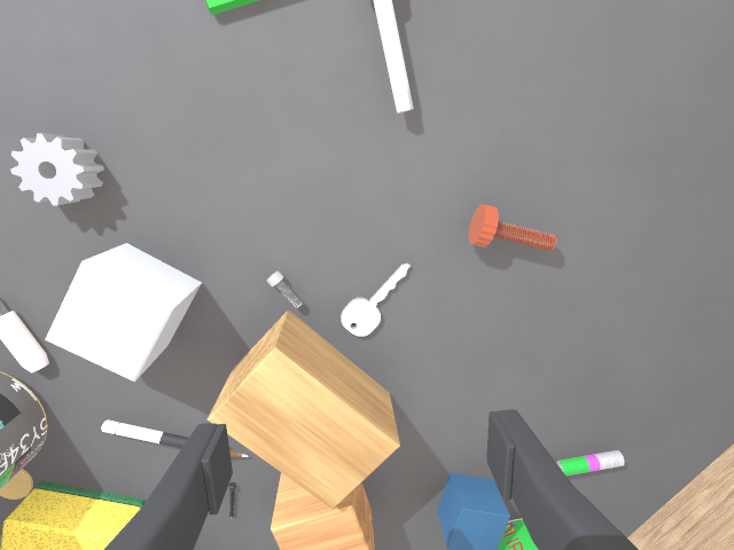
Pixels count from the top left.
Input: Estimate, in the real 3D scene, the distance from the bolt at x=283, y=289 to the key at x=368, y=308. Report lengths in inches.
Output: Approx. 2.1in
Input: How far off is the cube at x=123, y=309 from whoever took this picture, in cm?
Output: Approx. 21.8cm
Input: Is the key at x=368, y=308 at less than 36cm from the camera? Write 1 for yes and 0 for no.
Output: 1
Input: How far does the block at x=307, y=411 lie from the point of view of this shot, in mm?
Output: Approx. 227mm
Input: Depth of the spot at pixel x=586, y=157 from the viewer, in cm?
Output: Approx. 25.8cm
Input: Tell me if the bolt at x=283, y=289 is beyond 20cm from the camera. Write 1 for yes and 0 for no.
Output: 1
